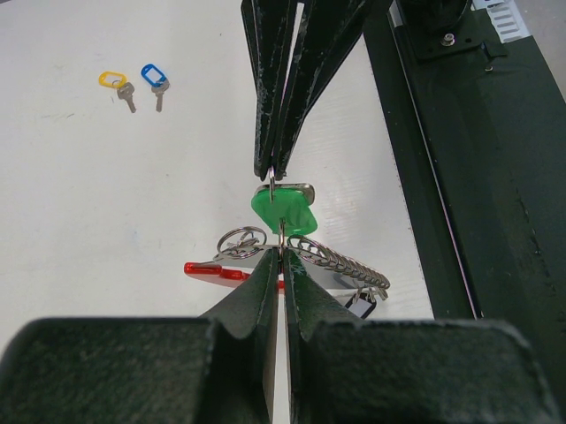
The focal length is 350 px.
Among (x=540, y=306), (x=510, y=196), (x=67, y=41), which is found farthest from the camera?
(x=67, y=41)

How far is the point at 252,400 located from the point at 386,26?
46.6 centimetres

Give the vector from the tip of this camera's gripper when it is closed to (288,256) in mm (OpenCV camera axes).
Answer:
(3, -2, -14)

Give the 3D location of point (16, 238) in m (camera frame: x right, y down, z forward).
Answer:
(-0.339, 0.026, 0.433)

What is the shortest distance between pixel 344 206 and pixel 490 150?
0.15m

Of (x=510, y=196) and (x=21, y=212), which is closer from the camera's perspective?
(x=510, y=196)

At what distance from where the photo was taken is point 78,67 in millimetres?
510

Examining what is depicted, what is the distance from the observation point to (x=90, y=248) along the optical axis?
1.326 ft

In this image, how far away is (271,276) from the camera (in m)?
0.11

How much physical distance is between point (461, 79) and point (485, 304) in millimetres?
236

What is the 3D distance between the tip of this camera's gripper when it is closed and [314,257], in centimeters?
1.9

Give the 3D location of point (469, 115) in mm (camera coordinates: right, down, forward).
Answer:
(190, -106, 355)

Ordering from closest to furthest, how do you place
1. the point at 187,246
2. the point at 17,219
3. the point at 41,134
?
the point at 187,246
the point at 17,219
the point at 41,134

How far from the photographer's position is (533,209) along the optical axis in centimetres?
31.1

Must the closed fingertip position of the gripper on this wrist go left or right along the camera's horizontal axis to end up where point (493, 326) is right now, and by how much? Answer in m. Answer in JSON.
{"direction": "right", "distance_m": 0.022}

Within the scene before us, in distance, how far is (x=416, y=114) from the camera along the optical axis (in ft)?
1.24

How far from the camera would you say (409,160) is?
0.36 meters

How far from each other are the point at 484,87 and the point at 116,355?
1.389 feet

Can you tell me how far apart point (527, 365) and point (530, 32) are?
0.47 m

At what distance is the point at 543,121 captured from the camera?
0.33 metres

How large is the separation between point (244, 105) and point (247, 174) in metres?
0.09

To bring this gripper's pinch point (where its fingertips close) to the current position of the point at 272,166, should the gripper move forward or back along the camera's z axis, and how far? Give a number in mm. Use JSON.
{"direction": "back", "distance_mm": 19}

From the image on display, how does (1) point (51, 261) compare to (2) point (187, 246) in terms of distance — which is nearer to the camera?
(2) point (187, 246)

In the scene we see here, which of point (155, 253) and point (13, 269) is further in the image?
point (13, 269)

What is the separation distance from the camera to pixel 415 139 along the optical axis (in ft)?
1.21

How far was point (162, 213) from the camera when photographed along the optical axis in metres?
0.40

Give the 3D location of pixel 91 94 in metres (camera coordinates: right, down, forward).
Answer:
(-0.273, -0.173, 0.485)
